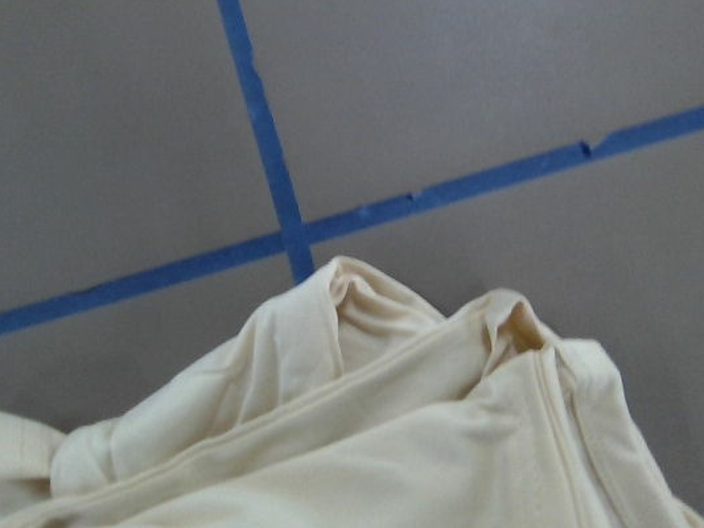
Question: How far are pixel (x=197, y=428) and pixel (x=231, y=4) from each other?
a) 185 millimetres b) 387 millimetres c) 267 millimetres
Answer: a

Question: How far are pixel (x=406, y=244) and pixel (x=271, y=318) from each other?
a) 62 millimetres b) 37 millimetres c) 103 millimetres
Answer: a

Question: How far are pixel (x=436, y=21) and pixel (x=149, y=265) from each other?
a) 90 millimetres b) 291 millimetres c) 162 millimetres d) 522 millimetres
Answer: c

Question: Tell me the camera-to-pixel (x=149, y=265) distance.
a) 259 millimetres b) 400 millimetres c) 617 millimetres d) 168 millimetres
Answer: a

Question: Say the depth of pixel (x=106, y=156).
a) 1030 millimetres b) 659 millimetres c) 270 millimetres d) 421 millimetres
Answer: c

